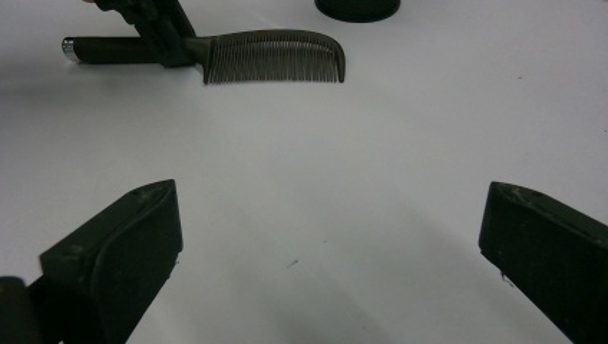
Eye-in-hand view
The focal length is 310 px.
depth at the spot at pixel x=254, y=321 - 0.136 m.
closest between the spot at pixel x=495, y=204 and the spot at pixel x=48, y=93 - The spot at pixel x=495, y=204.
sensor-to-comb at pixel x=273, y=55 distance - 0.244 m.
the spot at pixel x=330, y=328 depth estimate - 0.134 m.
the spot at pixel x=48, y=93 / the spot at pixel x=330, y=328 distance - 0.258 m.
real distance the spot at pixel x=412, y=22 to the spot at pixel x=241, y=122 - 0.187 m.
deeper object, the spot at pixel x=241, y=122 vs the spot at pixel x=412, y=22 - The spot at pixel x=412, y=22.
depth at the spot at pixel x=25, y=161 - 0.193 m.
